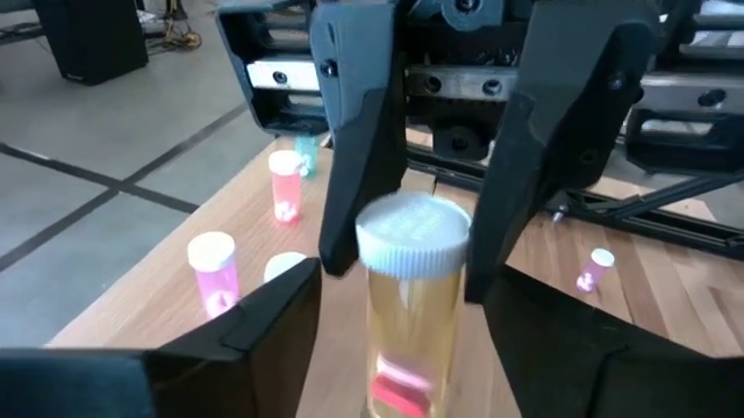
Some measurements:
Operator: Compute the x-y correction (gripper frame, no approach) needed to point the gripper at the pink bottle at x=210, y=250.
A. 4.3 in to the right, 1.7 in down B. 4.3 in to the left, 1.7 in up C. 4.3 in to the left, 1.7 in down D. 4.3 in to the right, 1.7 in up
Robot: C
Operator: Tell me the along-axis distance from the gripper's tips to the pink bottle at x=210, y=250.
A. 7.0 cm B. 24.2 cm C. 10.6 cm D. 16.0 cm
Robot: C
